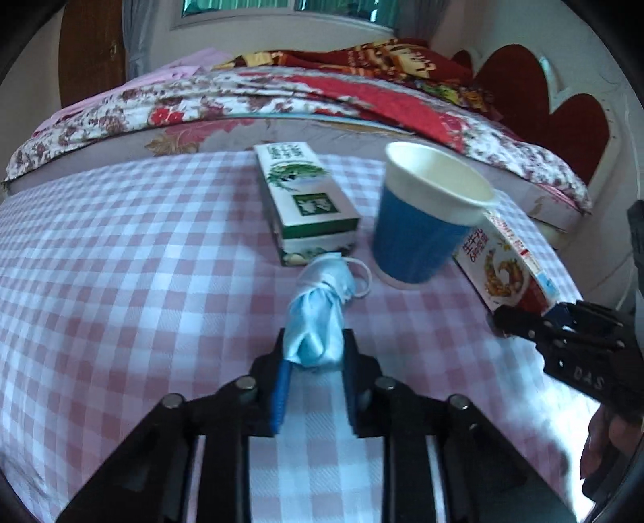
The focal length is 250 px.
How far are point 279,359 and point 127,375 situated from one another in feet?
0.32

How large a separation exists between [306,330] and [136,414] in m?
0.11

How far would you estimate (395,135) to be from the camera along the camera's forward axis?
1.106ft

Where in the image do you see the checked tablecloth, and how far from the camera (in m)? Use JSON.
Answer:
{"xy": [120, 281], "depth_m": 0.140}

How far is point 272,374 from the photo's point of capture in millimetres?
85

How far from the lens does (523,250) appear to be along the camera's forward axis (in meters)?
0.14

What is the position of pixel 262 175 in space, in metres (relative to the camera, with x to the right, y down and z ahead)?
(-0.042, -0.080, 0.186)

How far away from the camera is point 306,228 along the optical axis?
0.15m

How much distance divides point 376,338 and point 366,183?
183 mm

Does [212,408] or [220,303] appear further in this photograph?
[220,303]

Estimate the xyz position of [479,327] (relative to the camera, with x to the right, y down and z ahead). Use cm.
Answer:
(12.3, 3.9, 15.1)

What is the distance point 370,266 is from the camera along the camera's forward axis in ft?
0.58

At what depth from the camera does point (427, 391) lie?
120 mm

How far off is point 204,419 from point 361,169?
291 millimetres

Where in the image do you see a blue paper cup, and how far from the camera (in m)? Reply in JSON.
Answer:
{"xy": [423, 225], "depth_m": 0.120}

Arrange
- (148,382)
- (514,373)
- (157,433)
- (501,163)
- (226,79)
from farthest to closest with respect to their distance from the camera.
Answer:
(501,163) → (226,79) → (514,373) → (148,382) → (157,433)

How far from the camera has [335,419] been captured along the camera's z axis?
0.11 meters

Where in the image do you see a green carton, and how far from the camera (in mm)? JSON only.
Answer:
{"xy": [305, 200], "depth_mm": 159}

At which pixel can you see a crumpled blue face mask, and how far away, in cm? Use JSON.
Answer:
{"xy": [317, 314], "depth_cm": 10.4}

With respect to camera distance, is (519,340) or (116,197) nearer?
(519,340)

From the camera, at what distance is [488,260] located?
6.08 inches
